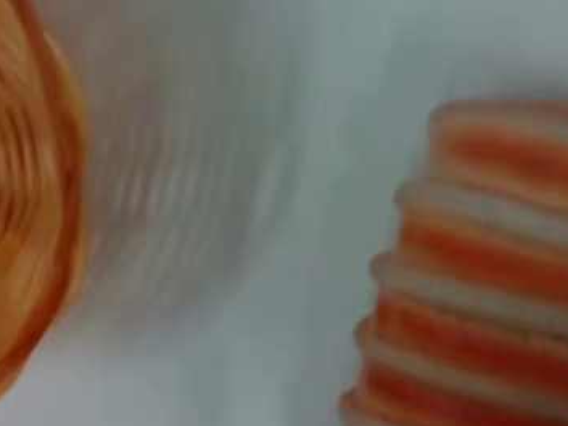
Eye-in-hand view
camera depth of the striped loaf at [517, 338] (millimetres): 184
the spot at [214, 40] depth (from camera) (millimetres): 237
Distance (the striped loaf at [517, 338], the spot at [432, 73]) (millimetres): 71
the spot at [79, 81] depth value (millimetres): 243
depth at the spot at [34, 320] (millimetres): 209
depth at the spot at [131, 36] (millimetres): 241
